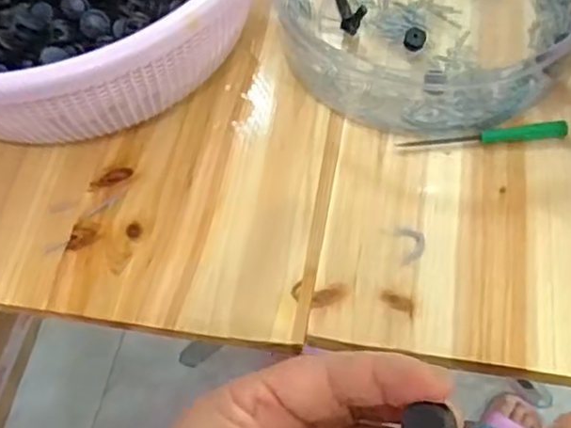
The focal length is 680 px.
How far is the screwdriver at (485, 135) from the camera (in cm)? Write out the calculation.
Opposite edges: (398, 143), (568, 131)
True size parallel to the image plane ≈ 9.9 cm
Size in pixels = √((568 − 398)² + (143 − 131)²) = 170 px
Depth = focal length × true size ÷ size in pixels = 680 × 9.9 ÷ 170 = 39.6 cm
